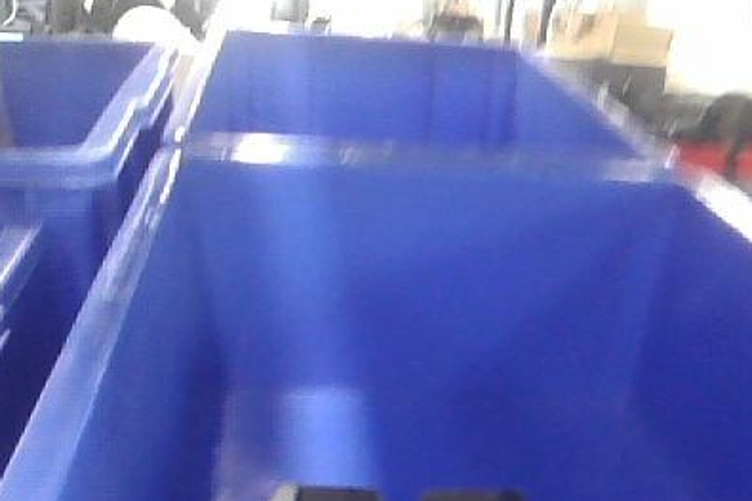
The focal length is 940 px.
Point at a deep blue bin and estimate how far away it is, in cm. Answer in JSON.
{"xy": [339, 88], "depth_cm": 102.1}
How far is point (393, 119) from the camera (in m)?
1.036
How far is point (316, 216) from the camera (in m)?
0.608
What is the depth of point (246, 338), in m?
0.638
